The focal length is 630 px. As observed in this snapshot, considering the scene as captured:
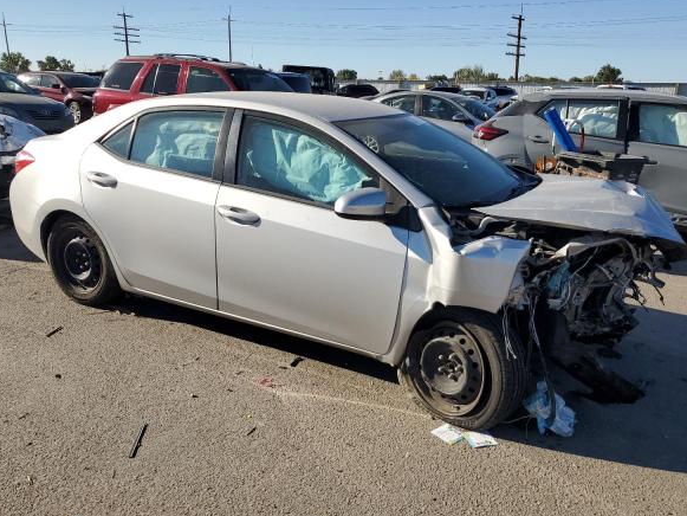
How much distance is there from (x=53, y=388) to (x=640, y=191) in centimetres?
384

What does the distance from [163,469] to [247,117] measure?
6.95ft

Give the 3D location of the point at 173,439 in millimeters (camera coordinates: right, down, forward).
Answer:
(-869, 927, 3225)

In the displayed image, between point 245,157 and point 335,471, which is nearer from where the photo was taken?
point 335,471

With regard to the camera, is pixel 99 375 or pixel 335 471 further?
pixel 99 375

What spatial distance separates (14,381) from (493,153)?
19.8 ft

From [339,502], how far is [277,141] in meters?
2.11

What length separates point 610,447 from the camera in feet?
10.7

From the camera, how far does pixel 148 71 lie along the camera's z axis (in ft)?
36.0

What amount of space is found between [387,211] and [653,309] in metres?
3.05

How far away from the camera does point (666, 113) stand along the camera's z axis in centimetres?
703

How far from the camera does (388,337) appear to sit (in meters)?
3.47

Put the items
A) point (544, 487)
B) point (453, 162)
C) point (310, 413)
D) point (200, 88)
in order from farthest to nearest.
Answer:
point (200, 88) > point (453, 162) > point (310, 413) > point (544, 487)

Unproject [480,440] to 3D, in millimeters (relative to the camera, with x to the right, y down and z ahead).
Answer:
(717, 955, 3290)

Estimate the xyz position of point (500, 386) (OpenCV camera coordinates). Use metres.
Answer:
(0.80, 0.65, 3.20)

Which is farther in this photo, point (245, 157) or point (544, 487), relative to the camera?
point (245, 157)

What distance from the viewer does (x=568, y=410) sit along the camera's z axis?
11.4 feet

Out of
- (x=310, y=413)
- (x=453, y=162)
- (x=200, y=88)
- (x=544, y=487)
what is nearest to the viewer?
(x=544, y=487)

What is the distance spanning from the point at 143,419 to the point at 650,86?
149 feet

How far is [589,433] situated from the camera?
3.40 metres

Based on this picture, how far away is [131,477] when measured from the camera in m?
2.92

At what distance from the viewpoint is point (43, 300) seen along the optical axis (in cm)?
507

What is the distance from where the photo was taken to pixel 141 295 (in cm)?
448
